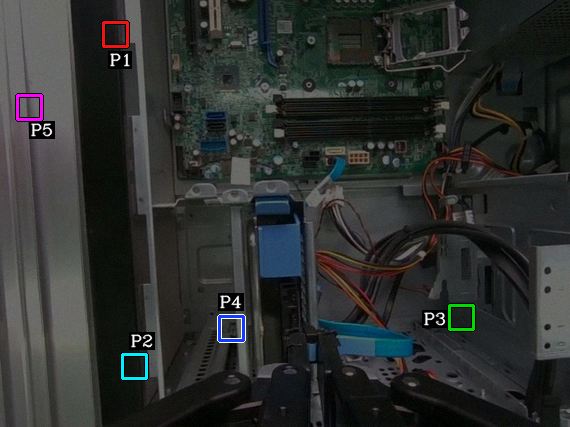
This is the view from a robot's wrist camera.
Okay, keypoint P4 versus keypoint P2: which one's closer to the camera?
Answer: keypoint P2
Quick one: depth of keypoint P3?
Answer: 31.8 cm
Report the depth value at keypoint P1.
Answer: 15.1 cm
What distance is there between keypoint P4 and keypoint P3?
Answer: 20.9 cm
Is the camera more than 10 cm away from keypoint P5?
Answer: yes
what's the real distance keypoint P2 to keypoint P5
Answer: 28.4 cm
